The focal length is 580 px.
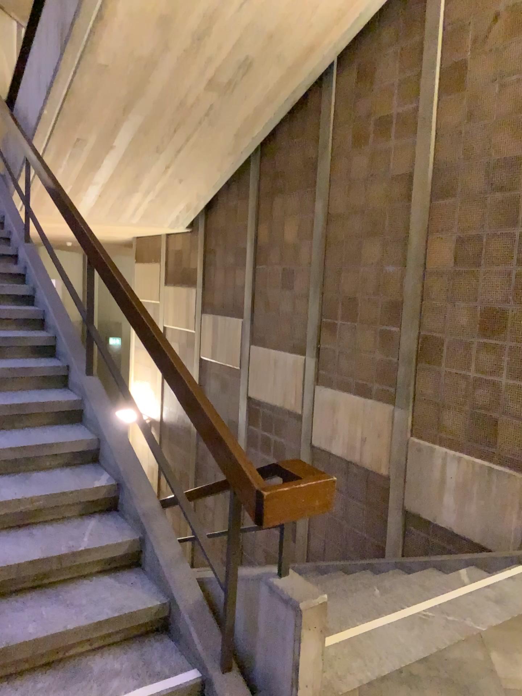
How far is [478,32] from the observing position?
4.05 meters

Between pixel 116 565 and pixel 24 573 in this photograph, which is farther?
pixel 116 565

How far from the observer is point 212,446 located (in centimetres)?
217

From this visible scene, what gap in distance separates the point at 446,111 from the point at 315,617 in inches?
144

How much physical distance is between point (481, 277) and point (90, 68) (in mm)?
3559

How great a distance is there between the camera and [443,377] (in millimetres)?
4344

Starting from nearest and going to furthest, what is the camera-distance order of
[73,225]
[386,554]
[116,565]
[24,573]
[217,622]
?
[217,622], [24,573], [116,565], [73,225], [386,554]

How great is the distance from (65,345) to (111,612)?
6.64 ft

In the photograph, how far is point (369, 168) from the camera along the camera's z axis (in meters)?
4.99

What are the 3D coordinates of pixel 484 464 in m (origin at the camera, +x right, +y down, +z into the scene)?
(1.56, 0.87, 4.02)

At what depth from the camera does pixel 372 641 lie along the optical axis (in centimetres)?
270

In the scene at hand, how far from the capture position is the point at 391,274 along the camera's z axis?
4793mm

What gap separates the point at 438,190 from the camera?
4.36m

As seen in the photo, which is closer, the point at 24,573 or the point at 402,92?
the point at 24,573

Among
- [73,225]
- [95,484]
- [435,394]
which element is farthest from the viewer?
[435,394]

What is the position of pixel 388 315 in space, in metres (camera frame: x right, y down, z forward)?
(1.08, -0.21, 4.84)

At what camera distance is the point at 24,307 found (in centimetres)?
435

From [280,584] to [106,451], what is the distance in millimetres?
1332

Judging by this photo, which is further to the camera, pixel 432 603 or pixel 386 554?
pixel 386 554

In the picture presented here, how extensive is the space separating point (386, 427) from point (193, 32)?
3580 millimetres

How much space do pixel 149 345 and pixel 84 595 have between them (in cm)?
111

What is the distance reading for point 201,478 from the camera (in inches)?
119

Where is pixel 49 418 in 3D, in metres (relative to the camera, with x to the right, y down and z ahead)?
(-1.26, 0.47, 3.46)
